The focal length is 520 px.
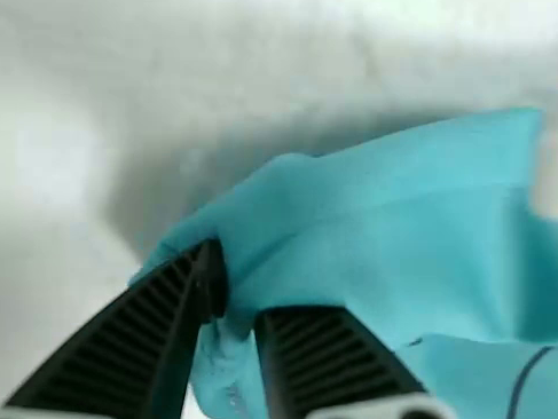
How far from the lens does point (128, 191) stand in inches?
6.46

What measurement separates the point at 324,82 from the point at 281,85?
0.013 m

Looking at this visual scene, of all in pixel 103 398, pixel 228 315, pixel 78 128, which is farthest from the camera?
pixel 78 128

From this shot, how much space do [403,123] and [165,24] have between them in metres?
0.077

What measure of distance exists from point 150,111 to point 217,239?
4.9cm

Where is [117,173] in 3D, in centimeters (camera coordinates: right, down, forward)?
(-5.1, -1.1, 16.1)

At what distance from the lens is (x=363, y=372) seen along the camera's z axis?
9.2 centimetres

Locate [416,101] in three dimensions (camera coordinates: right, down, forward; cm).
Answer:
(4.1, -3.3, 15.7)

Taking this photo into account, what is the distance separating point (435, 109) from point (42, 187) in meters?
0.125

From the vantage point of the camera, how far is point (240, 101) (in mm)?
154

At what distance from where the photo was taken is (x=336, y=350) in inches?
3.87

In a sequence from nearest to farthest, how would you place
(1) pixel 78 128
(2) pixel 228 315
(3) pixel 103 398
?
1. (3) pixel 103 398
2. (2) pixel 228 315
3. (1) pixel 78 128

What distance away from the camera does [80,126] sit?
15.5cm

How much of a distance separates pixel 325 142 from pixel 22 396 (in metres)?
0.109

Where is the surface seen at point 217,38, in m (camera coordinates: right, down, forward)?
(-0.018, -0.049, 0.146)

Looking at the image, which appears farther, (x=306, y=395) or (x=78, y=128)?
(x=78, y=128)

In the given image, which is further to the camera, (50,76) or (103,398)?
(50,76)

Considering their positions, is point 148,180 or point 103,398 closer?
point 103,398

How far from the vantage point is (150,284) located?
0.371 feet

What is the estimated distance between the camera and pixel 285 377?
0.305 feet

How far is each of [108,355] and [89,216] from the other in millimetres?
84

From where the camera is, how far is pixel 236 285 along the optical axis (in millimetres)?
124

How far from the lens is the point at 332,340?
0.101 metres
